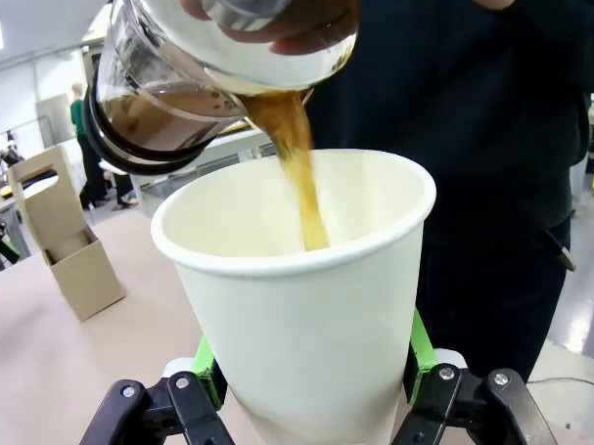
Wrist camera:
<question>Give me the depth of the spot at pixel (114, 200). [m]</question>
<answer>4.069</answer>
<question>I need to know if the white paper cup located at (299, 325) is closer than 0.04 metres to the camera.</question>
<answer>no</answer>
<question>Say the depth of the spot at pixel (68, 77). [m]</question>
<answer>4.518</answer>
